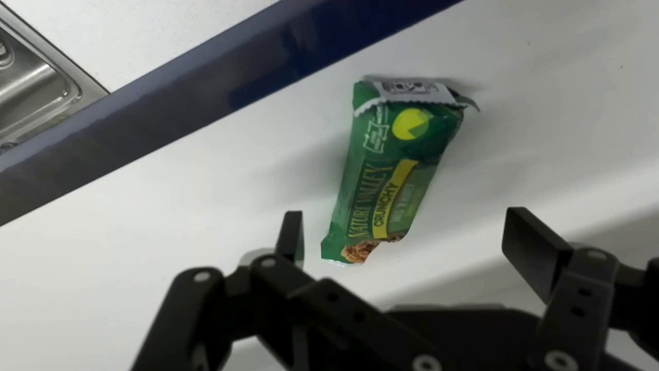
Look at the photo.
The range from the camera to point (443, 313) is 3.7 inches.
Measured from the camera, point (526, 170) is 8.6 inches away.
Point (404, 192) lies at roughly 7.0 inches from the camera.
